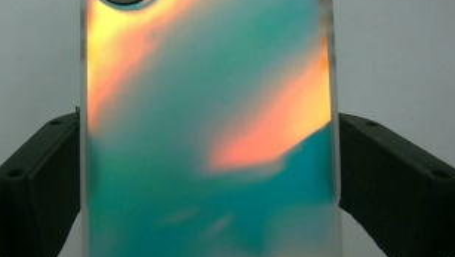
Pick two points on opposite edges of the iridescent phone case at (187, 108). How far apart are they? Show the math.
True size: about 6.4 cm
Opposite edges: (85, 108), (334, 108)
Size in the image = 334 - 85 = 249 px
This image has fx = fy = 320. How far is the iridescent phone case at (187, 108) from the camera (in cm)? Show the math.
Depth = focal length * true size / size in the image = 320 * 6.4 / 249 = 8.2 cm
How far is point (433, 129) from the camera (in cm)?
15.8
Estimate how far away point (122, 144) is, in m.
0.08
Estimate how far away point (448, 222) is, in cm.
6.3
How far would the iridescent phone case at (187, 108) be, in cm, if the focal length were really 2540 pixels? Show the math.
Depth = focal length * true size / size in the image = 2540 * 6.4 / 249 = 65.3 cm
